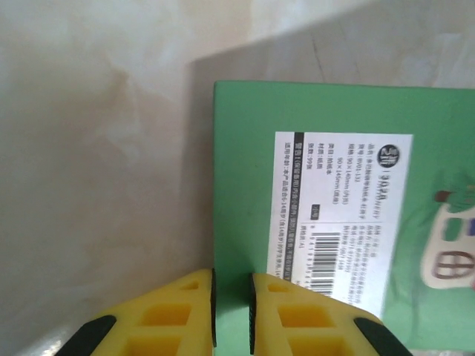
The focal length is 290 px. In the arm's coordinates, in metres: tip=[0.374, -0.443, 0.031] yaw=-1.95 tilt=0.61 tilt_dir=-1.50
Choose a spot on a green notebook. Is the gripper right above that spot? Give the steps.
Green notebook: at (326, 112)
Spot straight below the gripper: (235, 286)
Offset right in the image ≈ 0.020 m
Offset up in the image ≈ 0.055 m
Image right, in the arm's axes = (cos(yaw), sin(yaw)) = (cos(-1.95), sin(-1.95)) = (-0.370, -0.929)
Image up, in the arm's axes = (-sin(yaw), cos(yaw)) = (0.929, -0.370)
Move = offset right × image right + offset up × image up = 0.020 × (-0.370, -0.929) + 0.055 × (0.929, -0.370) = (0.044, -0.039) m
Goal = tip + move = (0.374, -0.443) + (0.044, -0.039) = (0.418, -0.482) m
Distance to move = √(0.044² + (-0.039)²) = 0.059 m
Lined up (within 0.02 m)? 0.059 ≥ 0.02, so no
